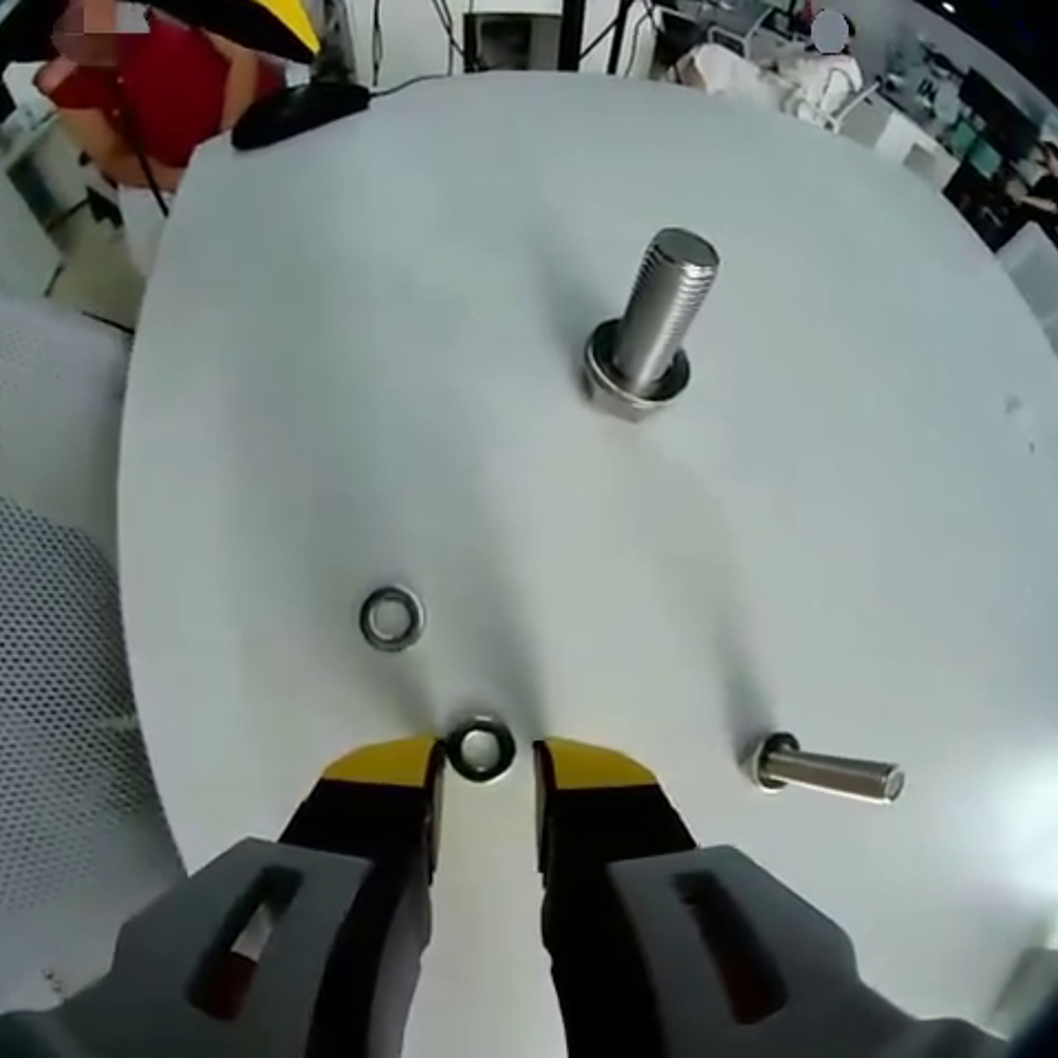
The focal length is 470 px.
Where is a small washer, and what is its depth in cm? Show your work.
Position in the image: (391, 616)
Endpoints: (360, 618), (424, 618)
Size in pixels = 424 − 360 = 64 px
Physical size ≈ 1.9 cm
Depth = focal length × physical size / size in pixels = 470 × 1.9 / 64 = 14.0 cm
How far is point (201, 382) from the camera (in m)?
0.165
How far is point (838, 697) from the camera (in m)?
0.120
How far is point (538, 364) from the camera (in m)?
0.159
